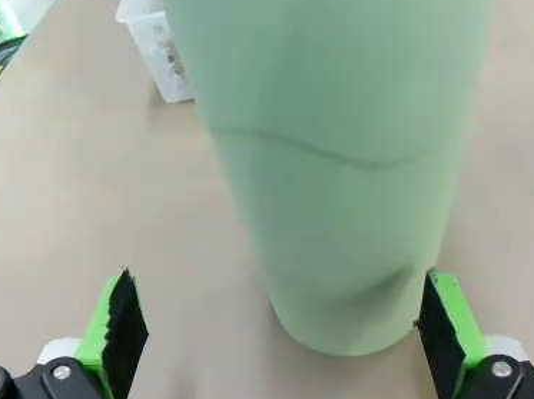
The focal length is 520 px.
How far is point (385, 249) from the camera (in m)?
0.144
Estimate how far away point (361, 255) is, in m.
0.144
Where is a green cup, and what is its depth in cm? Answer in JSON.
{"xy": [332, 96], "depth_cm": 10.7}
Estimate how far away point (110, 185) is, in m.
0.287
